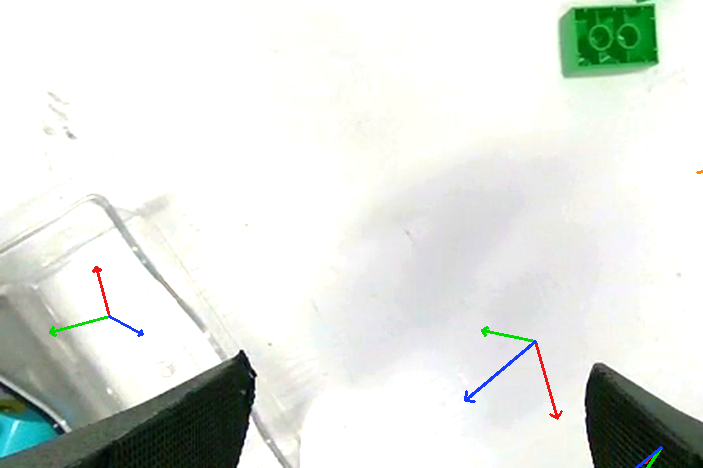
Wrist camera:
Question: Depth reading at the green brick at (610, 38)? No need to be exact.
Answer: The camera is 324 mm from the green brick at (610, 38).

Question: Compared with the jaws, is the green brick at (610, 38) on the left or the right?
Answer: I'd say right.

